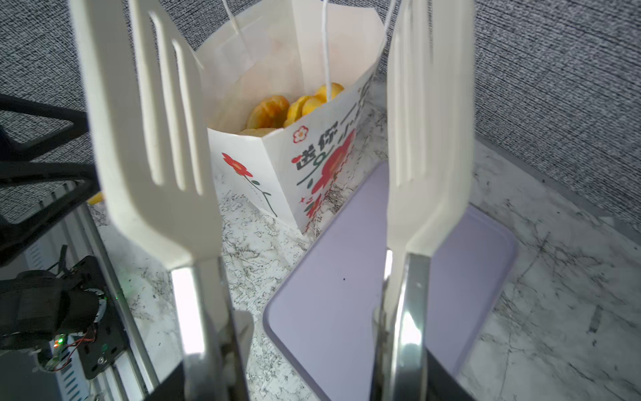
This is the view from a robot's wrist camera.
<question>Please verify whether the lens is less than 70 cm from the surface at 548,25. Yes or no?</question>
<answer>Yes.</answer>
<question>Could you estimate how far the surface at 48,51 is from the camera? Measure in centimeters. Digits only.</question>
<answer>40.7</answer>
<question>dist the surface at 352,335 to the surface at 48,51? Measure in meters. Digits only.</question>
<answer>0.706</answer>
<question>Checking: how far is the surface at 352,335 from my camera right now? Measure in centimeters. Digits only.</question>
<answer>35.4</answer>
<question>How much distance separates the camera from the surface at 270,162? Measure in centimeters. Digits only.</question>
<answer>21.0</answer>
